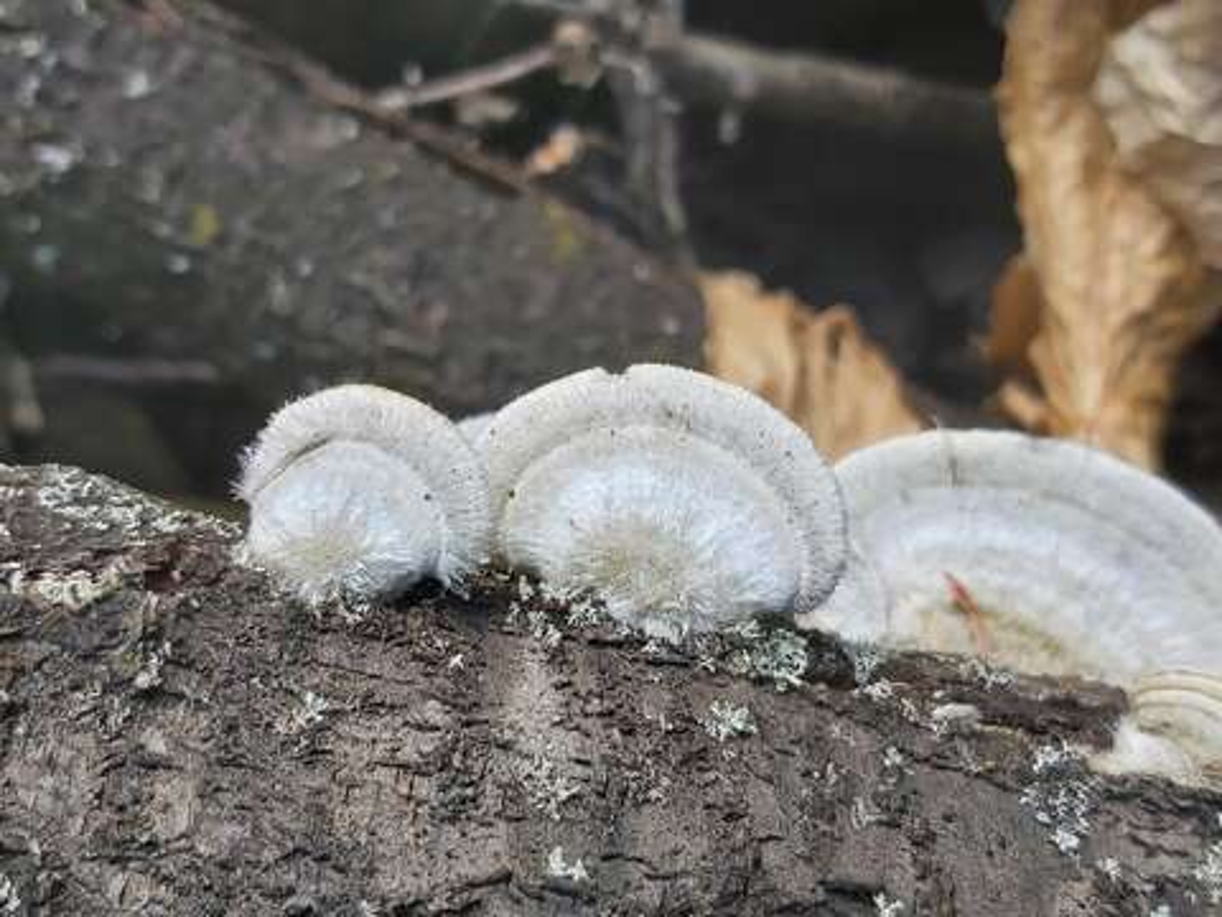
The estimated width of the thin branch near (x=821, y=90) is 1.1 cm.
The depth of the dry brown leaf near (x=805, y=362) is 35.4 cm.
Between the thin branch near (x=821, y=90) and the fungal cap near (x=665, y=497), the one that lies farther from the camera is the thin branch.
